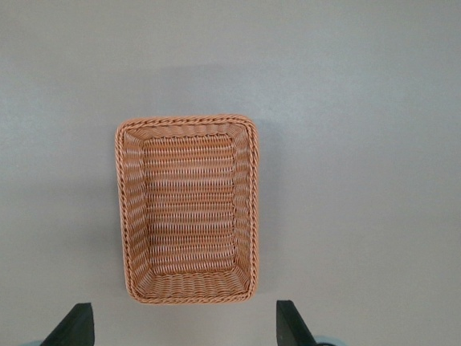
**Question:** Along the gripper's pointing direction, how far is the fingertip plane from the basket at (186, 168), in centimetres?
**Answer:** 44.5

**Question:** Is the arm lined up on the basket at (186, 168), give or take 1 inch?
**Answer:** no

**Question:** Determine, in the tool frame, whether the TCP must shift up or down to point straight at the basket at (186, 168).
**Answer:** up

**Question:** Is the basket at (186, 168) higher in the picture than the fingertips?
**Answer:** yes

